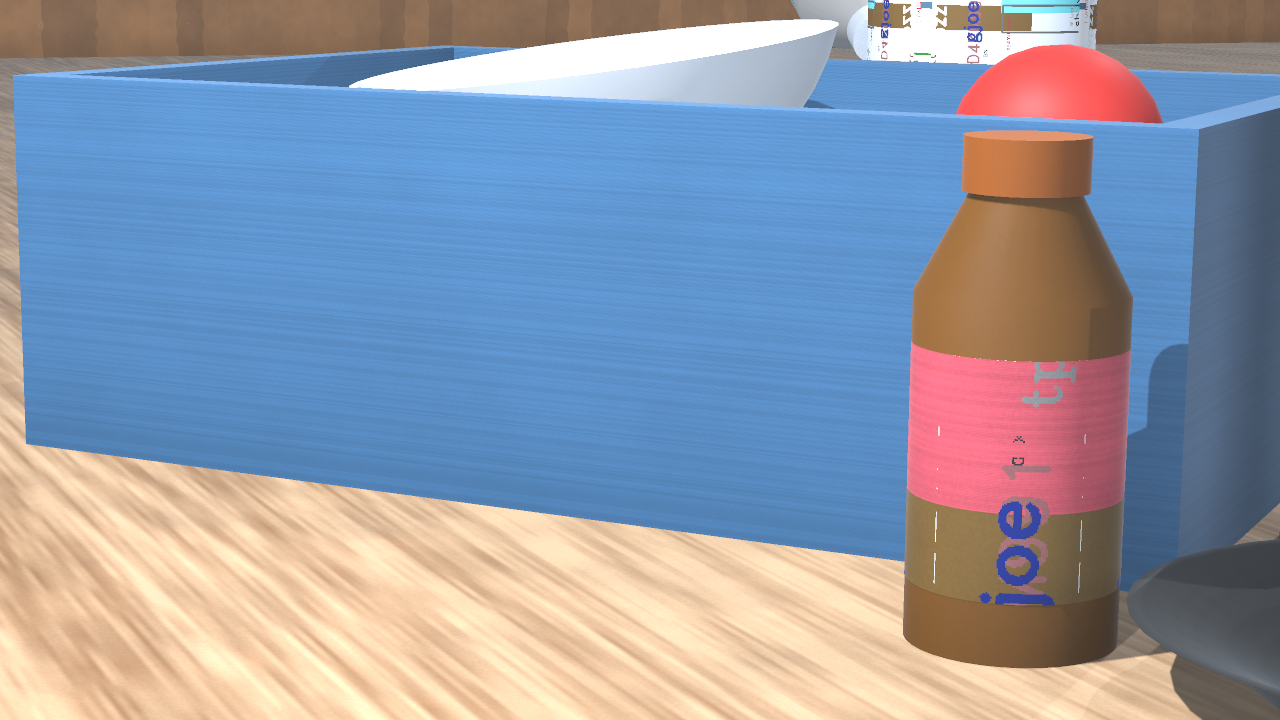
Prompt: How far into the scene is the bottle at x=1018, y=416, counting from the camera? Use cm. Leave out the unit.
Response: 54.6

Prompt: Which is the far one, the point at x=1247, y=78 or the point at x=566, y=450?
Response: point at x=1247, y=78

Prompt: Distance, the point at x=586, y=178 to the bottle at x=1018, y=416? Use cm. Leave out the unit.
Response: 17.7

Prompt: need distance the point at x=595, y=545 to the point at x=527, y=468
Use cm. Leave out the unit.
Response: 4.6

Prompt: I'd like the distance from the camera to the point at x=816, y=127. Use cm. Leave out the unit.
Response: 64.2

